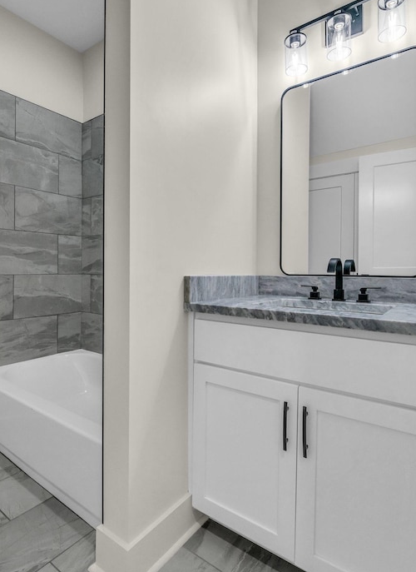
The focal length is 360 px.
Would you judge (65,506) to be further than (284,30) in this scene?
No

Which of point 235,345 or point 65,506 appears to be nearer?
point 235,345

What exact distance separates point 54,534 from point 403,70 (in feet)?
7.41

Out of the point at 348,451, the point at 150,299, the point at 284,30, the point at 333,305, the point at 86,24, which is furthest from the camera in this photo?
the point at 86,24

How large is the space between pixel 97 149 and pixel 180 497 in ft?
8.00

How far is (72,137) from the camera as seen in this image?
281cm

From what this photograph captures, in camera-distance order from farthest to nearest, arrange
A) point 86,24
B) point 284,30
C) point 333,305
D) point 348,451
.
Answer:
1. point 86,24
2. point 284,30
3. point 333,305
4. point 348,451

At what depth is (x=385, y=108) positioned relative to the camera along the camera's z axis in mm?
1500

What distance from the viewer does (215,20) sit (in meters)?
1.52

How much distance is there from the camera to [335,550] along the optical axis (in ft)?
3.17

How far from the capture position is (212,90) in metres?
1.49

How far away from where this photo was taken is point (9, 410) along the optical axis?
1783 millimetres

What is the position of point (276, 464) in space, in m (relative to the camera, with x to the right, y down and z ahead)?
(0.22, 0.56, 1.09)

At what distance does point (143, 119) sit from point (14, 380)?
1816mm

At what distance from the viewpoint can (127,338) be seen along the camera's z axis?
1098 millimetres

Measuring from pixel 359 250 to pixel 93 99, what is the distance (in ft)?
7.71

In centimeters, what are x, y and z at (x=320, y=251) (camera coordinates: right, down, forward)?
(51, -15, 163)

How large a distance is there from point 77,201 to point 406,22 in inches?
90.1

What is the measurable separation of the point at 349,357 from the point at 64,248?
235 cm

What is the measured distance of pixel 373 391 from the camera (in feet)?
3.01

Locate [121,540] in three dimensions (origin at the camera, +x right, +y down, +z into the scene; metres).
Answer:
(-0.28, 0.82, 1.10)

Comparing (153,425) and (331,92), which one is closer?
(153,425)

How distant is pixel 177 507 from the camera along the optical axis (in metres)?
1.26
